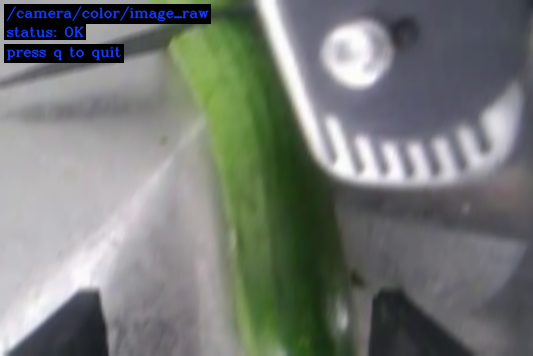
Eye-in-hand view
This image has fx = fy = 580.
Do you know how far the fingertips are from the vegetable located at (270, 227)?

22 millimeters

